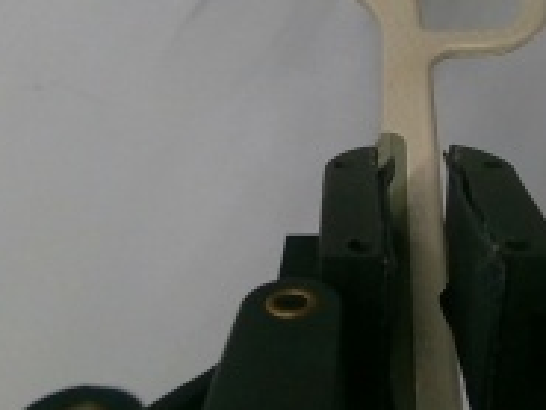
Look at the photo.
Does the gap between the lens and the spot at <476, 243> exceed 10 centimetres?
No.
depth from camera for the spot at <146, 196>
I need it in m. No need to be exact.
0.25
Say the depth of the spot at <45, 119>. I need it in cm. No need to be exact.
29
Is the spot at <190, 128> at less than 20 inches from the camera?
Yes.
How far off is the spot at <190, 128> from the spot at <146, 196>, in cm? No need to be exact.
3
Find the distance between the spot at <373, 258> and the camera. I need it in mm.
76
